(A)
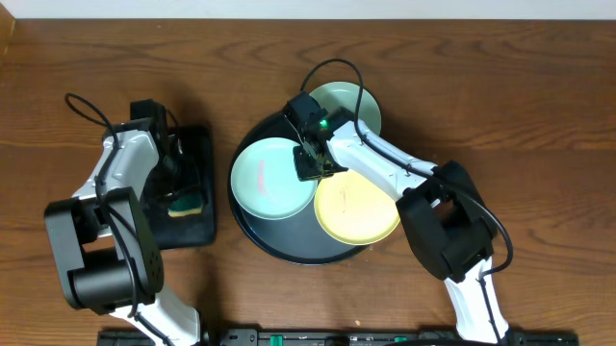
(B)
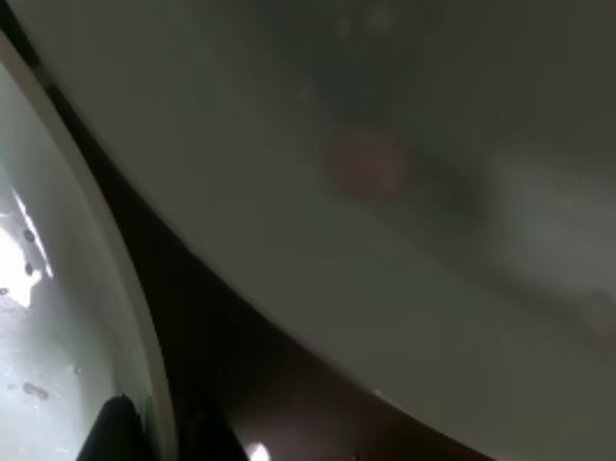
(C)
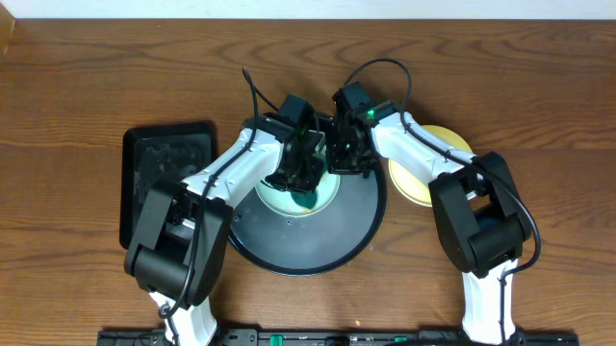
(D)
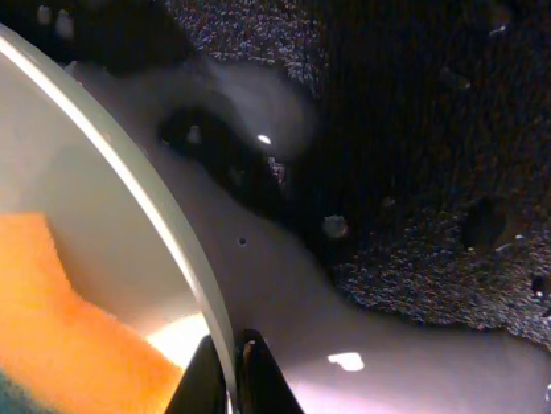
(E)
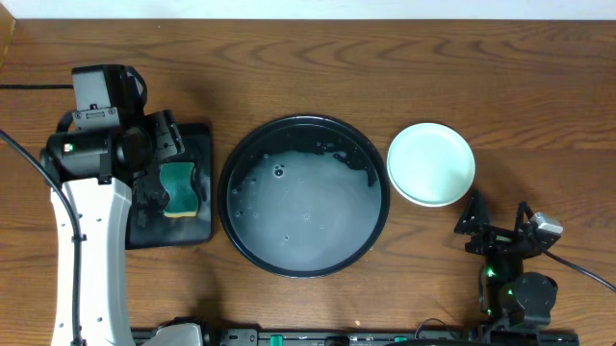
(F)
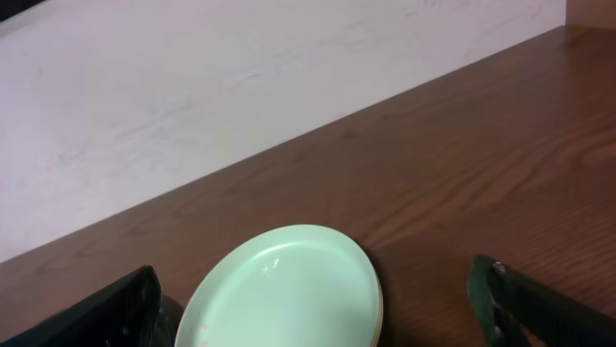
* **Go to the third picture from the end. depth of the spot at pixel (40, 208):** 0.11 meters
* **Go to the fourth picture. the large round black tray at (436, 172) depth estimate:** 0.08 meters
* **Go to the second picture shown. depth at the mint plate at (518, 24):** 0.09 meters
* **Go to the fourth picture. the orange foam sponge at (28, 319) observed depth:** 0.11 meters
